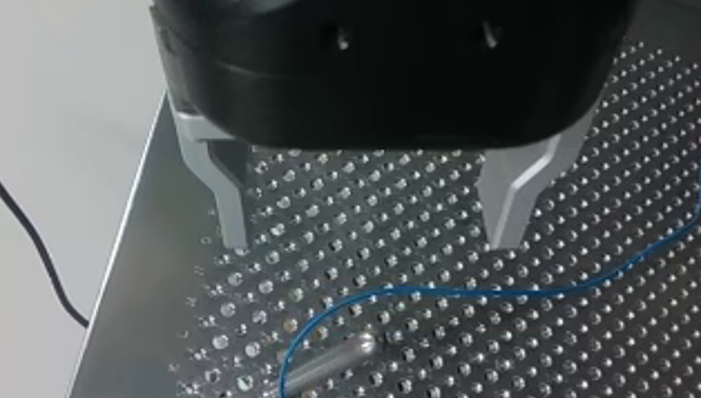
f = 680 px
straight-line distance the spot at pixel (400, 191) to the short metal post at (335, 358): 0.216 m.
viewer distance to the short metal post at (335, 358): 0.284 m.
camera range to the spot at pixel (273, 394): 0.396 m.
the spot at pixel (400, 191) depth estimate: 0.482 m.
